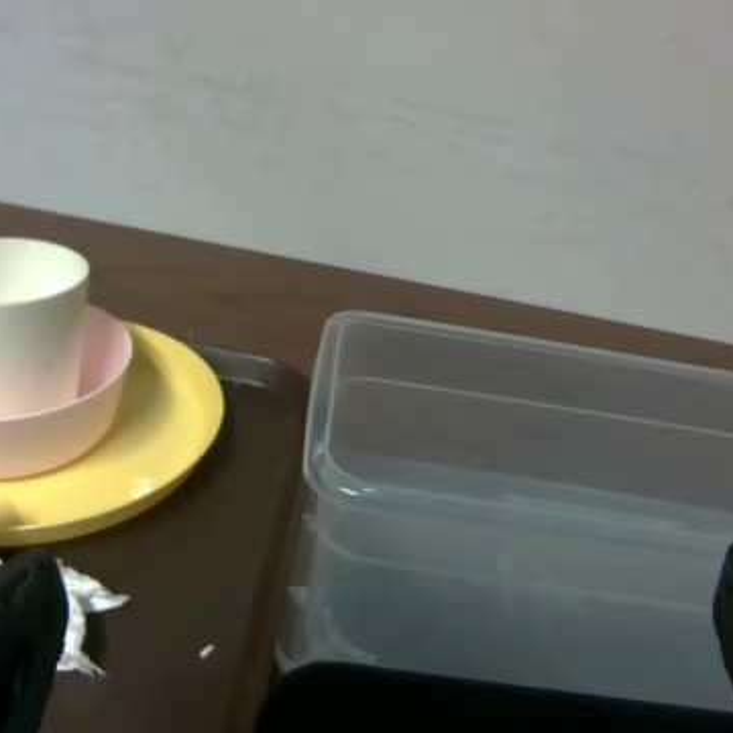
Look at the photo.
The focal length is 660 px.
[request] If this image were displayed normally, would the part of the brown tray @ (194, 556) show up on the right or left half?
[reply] left
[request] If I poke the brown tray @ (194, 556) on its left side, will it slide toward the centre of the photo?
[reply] yes
